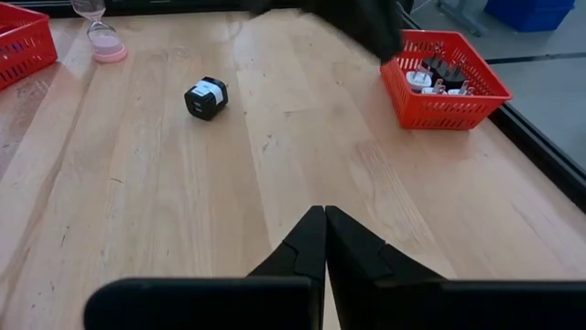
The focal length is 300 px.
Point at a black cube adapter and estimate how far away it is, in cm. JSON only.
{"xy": [206, 95], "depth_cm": 32.4}
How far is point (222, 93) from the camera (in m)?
0.340
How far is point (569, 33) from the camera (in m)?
2.533
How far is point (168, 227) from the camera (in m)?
0.251
